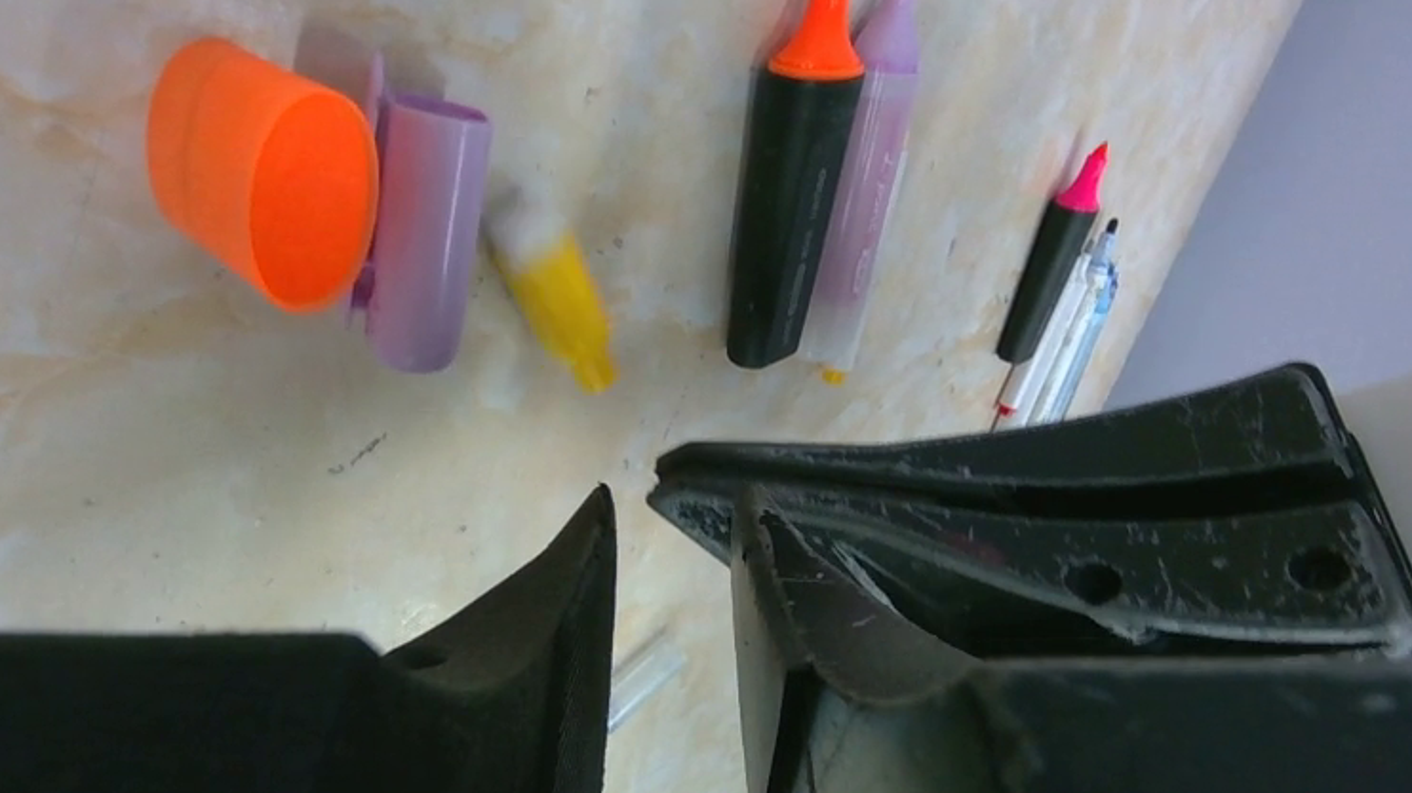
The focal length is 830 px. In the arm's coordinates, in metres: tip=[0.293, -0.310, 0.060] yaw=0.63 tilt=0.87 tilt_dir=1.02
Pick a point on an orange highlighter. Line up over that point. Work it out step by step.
Orange highlighter: pixel (809, 82)
Going straight down, the gripper lands at: (525, 409)
Offset right in the image ≈ 0.068 m
Offset up in the image ≈ 0.059 m
Image right, in the arm's axes = (cos(yaw), sin(yaw)) = (cos(0.63), sin(0.63)) = (0.808, 0.589)
Image up, in the arm's axes = (-sin(yaw), cos(yaw)) = (-0.589, 0.808)
Move = offset right * image right + offset up * image up = 0.068 * (0.808, 0.589) + 0.059 * (-0.589, 0.808) = (0.020, 0.088) m
Target = tip + move = (0.293, -0.310) + (0.020, 0.088) = (0.313, -0.222) m
Distance to move = sqrt(0.020^2 + 0.088^2) = 0.090 m
Lined up to begin with (within 0.02 m)? 0.090 >= 0.02, so no
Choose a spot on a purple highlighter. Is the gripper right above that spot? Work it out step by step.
Purple highlighter: pixel (887, 38)
Going straight down, the gripper lands at: (525, 409)
Offset right in the image ≈ 0.103 m
Offset up in the image ≈ 0.063 m
Image right, in the arm's axes = (cos(yaw), sin(yaw)) = (cos(0.63), sin(0.63)) = (0.808, 0.589)
Image up, in the arm's axes = (-sin(yaw), cos(yaw)) = (-0.589, 0.808)
Move = offset right * image right + offset up * image up = 0.103 * (0.808, 0.589) + 0.063 * (-0.589, 0.808) = (0.046, 0.112) m
Target = tip + move = (0.293, -0.310) + (0.046, 0.112) = (0.339, -0.198) m
Distance to move = sqrt(0.046^2 + 0.112^2) = 0.121 m
Lined up (within 0.02 m)? 0.121 >= 0.02, so no
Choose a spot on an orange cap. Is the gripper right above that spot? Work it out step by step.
Orange cap: pixel (259, 139)
Going straight down, the gripper lands at: (525, 409)
Offset right in the image ≈ -0.051 m
Offset up in the image ≈ 0.073 m
Image right, in the arm's axes = (cos(yaw), sin(yaw)) = (cos(0.63), sin(0.63)) = (0.808, 0.589)
Image up, in the arm's axes = (-sin(yaw), cos(yaw)) = (-0.589, 0.808)
Move = offset right * image right + offset up * image up = -0.051 * (0.808, 0.589) + 0.073 * (-0.589, 0.808) = (-0.084, 0.029) m
Target = tip + move = (0.293, -0.310) + (-0.084, 0.029) = (0.209, -0.281) m
Distance to move = sqrt((-0.084)^2 + 0.029^2) = 0.089 m
Lined up (within 0.02 m)? 0.089 >= 0.02, so no
